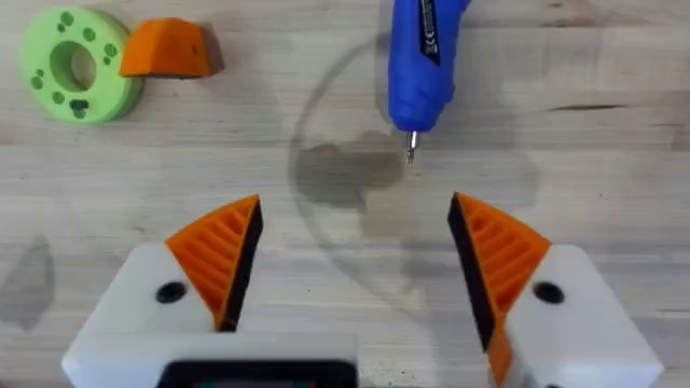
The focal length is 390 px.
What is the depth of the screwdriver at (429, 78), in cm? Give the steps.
Physical size ≈ 4.5 cm
Edges: (388, 75), (453, 81)
Apparent size = sqrt((453 - 388)^2 + (81 - 75)^2) = 65 px
Distance = focal length * physical size / apparent size = 390 * 4.5 / 65 = 27.0 cm
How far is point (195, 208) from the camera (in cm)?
34.7
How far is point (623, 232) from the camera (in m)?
0.33
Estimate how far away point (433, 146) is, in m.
0.32
